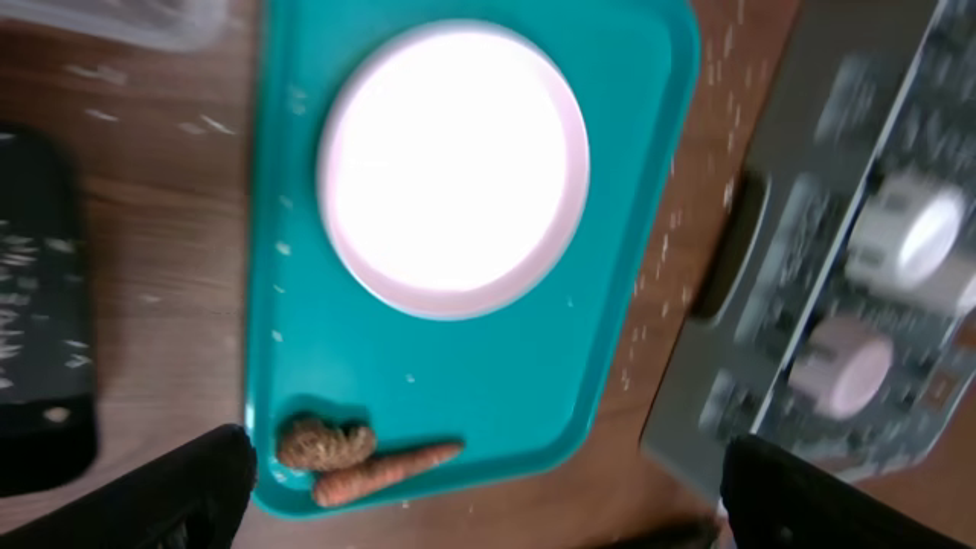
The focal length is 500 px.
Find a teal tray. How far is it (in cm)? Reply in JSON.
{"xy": [490, 380], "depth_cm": 41.8}
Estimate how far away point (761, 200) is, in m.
0.45
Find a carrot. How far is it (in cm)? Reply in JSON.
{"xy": [346, 485], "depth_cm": 35.9}
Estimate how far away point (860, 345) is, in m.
0.52
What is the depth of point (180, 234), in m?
0.28
